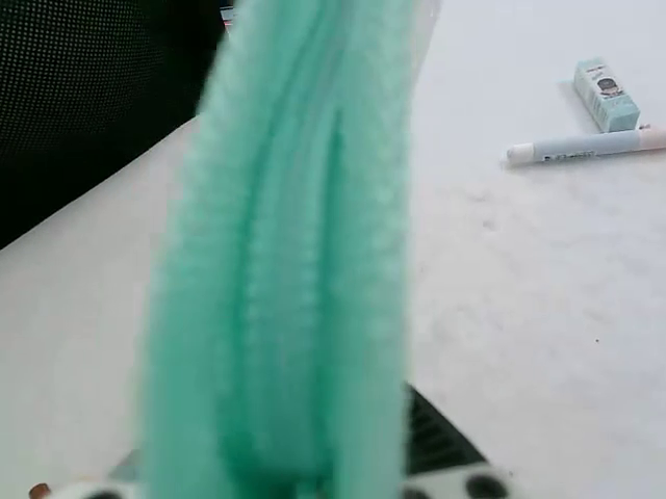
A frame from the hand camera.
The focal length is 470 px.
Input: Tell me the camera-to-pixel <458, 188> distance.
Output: 11.7 in
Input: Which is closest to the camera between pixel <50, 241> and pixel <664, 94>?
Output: pixel <664, 94>
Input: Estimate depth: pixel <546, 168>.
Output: 11.4 in
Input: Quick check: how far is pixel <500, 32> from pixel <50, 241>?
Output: 15.6 in
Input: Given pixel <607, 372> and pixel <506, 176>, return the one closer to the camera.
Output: pixel <607, 372>
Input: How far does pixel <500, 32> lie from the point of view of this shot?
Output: 14.9 in
